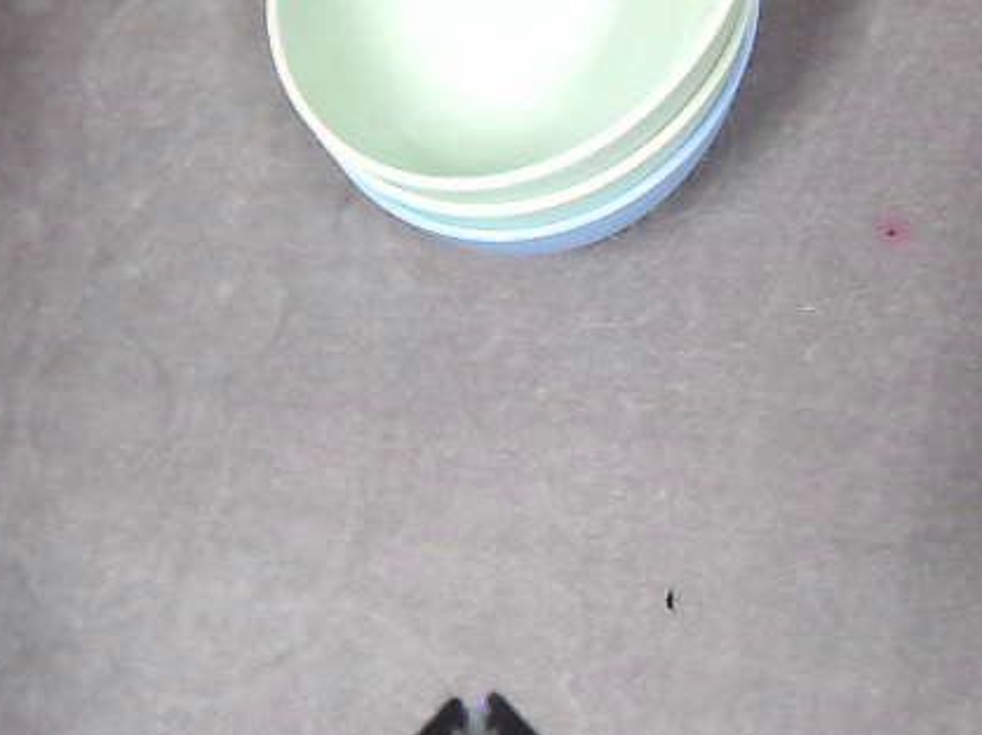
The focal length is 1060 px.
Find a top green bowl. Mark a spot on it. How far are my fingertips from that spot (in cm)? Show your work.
Where the fingertips would meet: at (475, 724), depth ≈ 13.4 cm
Top green bowl: at (445, 76), depth ≈ 37.0 cm
Ahead = object depth - fingertip depth = 37.0 - 13.4 = 23.6 cm
Right of the fingertips ≈ -1.1 cm
Down from the fingertips ≈ -18.1 cm
Total distance = √(ahead² + right² + down²) = √(23.6² + (-1.1)² + (-18.1)²) = 29.8 cm
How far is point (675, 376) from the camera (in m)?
0.341
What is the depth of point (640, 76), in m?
0.341
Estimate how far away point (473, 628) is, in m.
0.345
